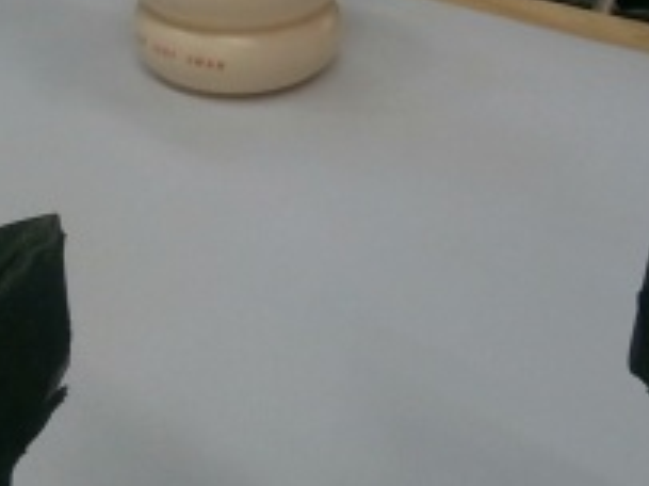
The spot at (615, 129) is more remote from the camera than the spot at (346, 462) by 0.134 m.
The depth of the spot at (378, 346) is 0.212 m.
By my estimate, the spot at (87, 62) is 0.341 m from the camera.
